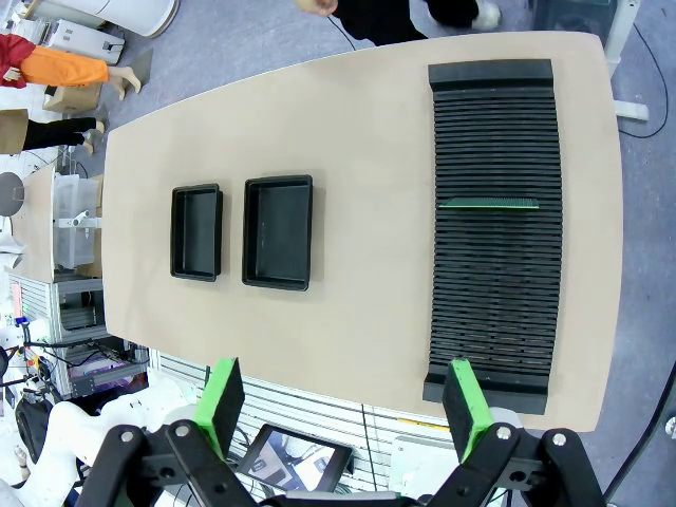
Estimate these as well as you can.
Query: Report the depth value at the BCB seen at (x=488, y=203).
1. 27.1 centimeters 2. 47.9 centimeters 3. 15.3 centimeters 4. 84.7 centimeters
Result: 2
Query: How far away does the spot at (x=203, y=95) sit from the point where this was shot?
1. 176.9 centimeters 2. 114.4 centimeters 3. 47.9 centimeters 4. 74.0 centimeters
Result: 4
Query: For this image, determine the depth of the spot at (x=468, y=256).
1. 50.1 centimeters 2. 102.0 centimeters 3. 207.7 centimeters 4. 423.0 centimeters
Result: 1
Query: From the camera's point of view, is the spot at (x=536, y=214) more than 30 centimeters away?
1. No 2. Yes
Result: 2
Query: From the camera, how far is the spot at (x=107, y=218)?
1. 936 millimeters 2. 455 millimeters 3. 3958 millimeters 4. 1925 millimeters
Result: 1
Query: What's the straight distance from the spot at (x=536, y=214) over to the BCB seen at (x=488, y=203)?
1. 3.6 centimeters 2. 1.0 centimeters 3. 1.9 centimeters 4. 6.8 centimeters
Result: 4
